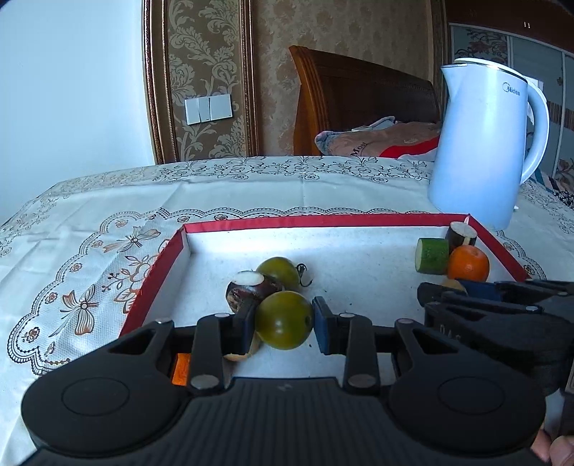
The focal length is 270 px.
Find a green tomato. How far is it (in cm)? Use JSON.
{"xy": [284, 320], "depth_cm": 13.2}
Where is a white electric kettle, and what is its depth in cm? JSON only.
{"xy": [484, 143], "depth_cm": 26.6}
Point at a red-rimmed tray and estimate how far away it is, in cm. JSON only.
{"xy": [273, 221], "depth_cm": 25.9}
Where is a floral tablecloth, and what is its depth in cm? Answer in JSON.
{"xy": [90, 229], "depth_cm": 32.5}
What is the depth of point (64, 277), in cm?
23.5
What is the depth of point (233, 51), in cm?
79.9
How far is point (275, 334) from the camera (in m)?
0.132
